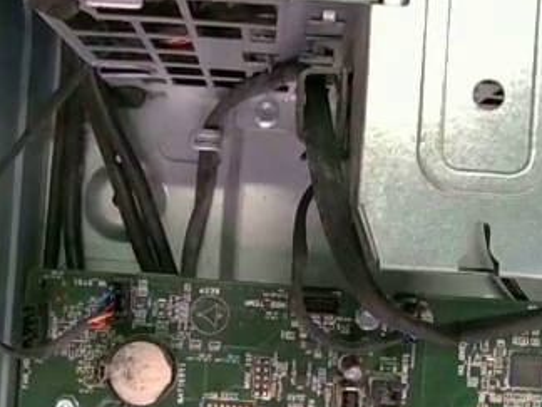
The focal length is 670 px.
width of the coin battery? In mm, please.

21 mm

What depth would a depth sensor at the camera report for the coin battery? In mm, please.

208 mm

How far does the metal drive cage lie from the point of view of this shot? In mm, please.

131 mm

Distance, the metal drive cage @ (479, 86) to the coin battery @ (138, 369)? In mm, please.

132 mm

